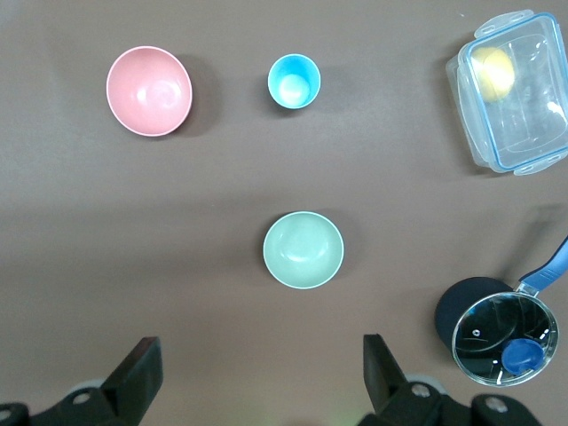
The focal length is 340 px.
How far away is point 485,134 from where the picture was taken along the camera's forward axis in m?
0.535

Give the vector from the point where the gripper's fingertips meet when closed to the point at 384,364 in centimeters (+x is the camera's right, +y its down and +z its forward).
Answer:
(4.6, -0.6, -4.2)

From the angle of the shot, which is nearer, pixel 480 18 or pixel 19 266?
pixel 480 18

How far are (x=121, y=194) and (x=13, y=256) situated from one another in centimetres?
25.1

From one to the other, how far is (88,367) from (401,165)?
728 mm

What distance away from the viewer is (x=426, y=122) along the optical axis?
1.884 ft

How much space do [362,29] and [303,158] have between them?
0.226 meters

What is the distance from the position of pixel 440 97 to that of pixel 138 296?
65.3 centimetres

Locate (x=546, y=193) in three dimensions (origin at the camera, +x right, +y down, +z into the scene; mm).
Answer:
(452, -37, 592)

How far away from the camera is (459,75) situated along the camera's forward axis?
536mm

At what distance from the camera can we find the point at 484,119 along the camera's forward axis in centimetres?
52.0

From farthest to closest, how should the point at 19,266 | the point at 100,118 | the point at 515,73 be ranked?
the point at 19,266
the point at 100,118
the point at 515,73

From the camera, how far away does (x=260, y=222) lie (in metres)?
0.620

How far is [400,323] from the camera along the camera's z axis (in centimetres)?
65.4

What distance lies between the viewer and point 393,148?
0.585m

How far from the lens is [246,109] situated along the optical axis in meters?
0.579

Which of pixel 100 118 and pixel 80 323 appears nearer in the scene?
pixel 100 118

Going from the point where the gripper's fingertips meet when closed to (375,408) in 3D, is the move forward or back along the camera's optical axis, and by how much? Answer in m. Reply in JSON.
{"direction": "back", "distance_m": 0.032}

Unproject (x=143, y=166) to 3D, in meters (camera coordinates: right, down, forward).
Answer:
(-0.252, -0.085, 0.604)

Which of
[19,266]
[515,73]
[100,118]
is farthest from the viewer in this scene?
[19,266]

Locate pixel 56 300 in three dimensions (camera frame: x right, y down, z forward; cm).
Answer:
(-44.8, 16.8, 66.3)

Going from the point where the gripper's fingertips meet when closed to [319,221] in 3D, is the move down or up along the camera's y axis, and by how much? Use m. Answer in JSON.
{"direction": "up", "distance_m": 0.047}

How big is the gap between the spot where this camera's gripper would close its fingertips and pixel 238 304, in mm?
510

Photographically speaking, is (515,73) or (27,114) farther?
(27,114)

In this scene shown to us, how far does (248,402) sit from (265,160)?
49.2 centimetres

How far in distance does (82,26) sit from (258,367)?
686 millimetres

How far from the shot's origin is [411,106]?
22.44 inches
